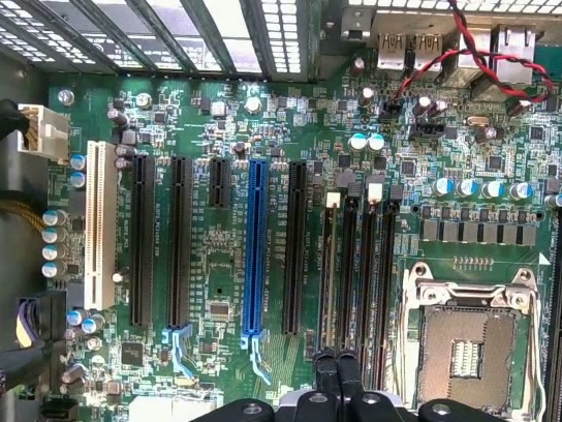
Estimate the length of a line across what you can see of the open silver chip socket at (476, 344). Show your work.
Physical span ≈ 7.5 cm
Edge pixels: (397, 340), (539, 348)
Apparent span = √((539 − 397)² + (348 − 340)²) = 142 px
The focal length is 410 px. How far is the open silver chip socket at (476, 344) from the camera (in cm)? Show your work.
Depth = focal length × physical span / apparent span = 410 × 7.5 / 142 = 21.7 cm
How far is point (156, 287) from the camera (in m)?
0.220
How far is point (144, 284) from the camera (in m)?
0.217
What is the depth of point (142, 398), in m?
0.222
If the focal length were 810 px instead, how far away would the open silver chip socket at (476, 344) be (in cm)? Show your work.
Depth = focal length × physical span / apparent span = 810 × 7.5 / 142 = 42.8 cm
